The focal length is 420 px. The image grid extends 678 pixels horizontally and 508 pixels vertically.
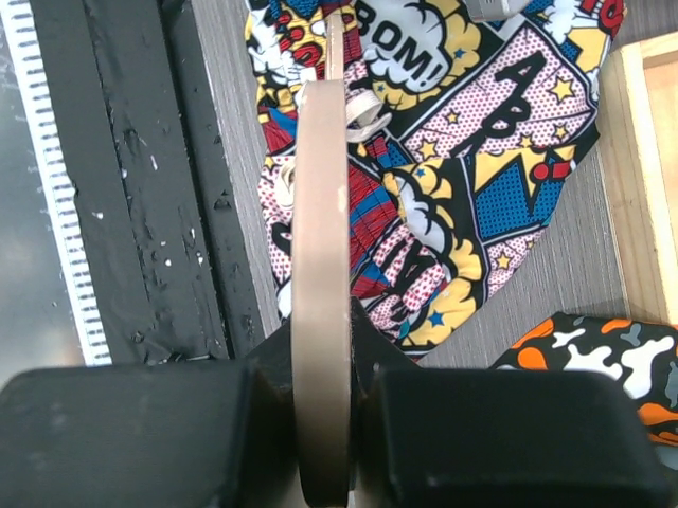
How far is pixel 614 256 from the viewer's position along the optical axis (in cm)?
40.1

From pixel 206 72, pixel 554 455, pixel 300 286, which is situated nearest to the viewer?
pixel 554 455

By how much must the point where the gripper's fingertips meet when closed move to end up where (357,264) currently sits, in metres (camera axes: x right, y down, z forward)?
(0.017, -0.009, 0.198)

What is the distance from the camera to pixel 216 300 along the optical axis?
1.245ft

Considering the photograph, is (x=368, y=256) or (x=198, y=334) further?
(x=198, y=334)

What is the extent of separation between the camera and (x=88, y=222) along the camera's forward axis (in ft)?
1.184

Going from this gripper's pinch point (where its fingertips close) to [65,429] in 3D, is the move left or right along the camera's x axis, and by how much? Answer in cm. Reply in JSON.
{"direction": "left", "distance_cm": 1.8}

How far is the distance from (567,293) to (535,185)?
121 millimetres

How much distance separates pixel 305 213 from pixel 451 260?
1.058 ft

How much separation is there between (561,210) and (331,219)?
0.393m

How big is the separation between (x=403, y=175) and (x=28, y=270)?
13.41 inches

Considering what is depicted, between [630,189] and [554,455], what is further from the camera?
[630,189]

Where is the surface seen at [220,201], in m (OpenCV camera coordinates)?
(-0.112, -0.049, 0.387)

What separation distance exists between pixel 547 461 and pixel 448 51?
1.235 feet

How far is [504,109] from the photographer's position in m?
0.337

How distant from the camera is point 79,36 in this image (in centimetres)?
34.7

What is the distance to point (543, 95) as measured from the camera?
0.330 metres

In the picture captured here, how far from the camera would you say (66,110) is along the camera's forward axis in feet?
1.154

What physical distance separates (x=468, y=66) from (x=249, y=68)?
0.187 meters

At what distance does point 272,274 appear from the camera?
0.380 m

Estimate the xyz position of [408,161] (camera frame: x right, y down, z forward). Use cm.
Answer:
(5.9, -8.0, 36.2)

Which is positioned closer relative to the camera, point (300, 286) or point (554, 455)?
point (554, 455)

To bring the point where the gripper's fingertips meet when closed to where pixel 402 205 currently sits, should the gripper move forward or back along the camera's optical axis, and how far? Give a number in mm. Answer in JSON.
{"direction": "forward", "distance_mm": 212}

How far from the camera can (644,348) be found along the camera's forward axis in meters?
0.362

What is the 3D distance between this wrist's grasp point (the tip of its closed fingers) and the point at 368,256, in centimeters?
20.0

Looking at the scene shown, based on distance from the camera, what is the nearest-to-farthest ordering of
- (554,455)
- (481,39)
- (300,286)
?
(554,455)
(300,286)
(481,39)

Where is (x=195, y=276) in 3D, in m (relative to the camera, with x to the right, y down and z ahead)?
(-0.132, 0.021, 0.376)
